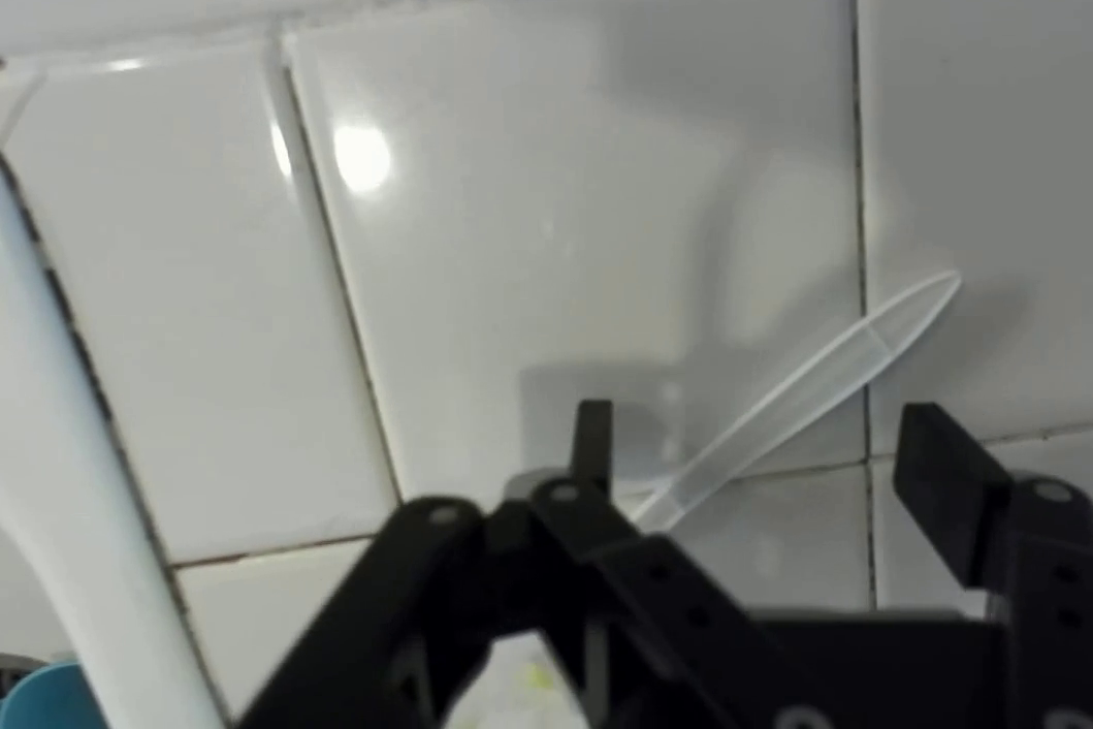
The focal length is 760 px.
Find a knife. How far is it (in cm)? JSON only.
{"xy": [800, 408], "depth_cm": 17.5}
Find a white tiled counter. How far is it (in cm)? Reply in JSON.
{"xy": [537, 245], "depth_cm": 15.9}
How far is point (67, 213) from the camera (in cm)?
15.0
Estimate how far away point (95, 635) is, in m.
0.180
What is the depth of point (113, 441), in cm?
16.6
